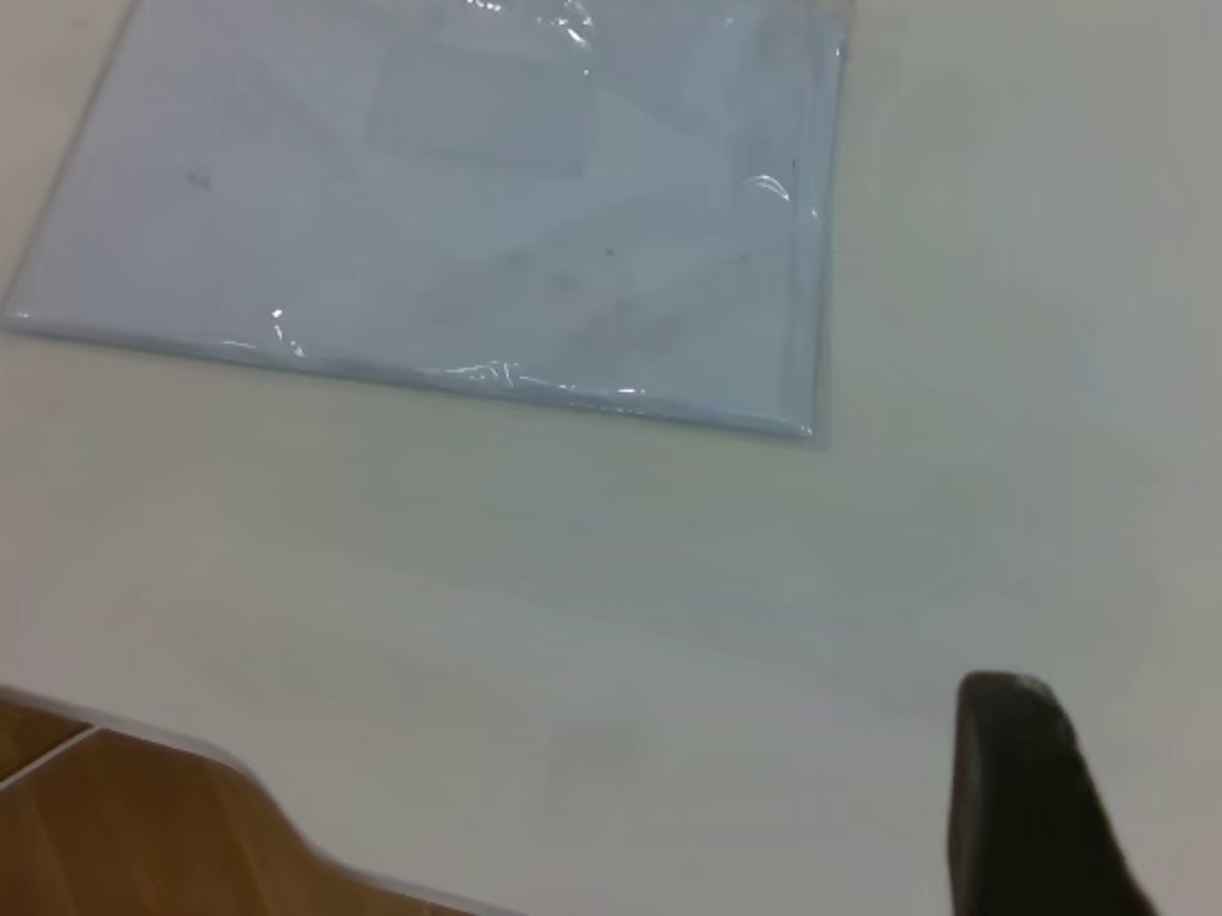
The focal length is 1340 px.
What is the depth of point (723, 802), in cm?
45.2
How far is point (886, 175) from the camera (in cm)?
59.4
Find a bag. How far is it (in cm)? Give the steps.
Pixel: (441, 190)
Edge pixels: (80, 129), (826, 209)
Apparent span = √((826 - 80)² + (209 - 129)²) = 750 px
Real span ≈ 31.4 cm
Distance = focal length × real span / apparent span = 1340 × 31.4 / 750 = 56.1 cm
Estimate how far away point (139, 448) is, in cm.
49.5
